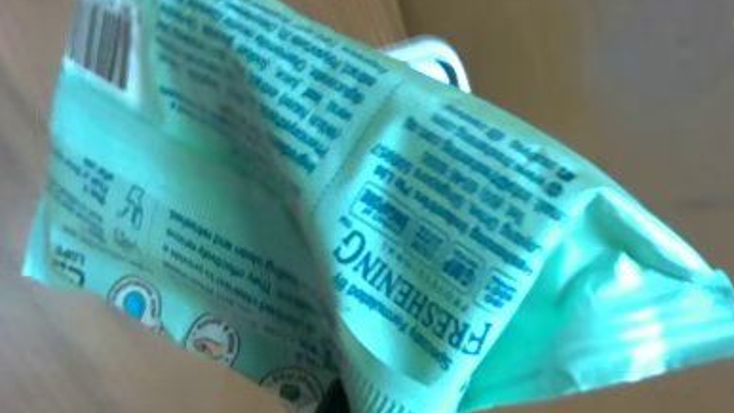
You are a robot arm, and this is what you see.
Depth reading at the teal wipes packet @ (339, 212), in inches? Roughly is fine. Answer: around 3 in
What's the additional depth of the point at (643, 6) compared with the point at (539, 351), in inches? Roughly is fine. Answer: around 10 in
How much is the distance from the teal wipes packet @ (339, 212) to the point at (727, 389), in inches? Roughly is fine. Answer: around 16 in
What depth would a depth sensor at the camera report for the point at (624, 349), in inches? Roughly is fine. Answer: around 3 in
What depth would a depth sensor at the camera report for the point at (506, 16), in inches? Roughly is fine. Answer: around 16 in
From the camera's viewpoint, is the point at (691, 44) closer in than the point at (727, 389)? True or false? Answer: true
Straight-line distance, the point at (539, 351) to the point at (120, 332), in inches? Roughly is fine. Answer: around 11 in
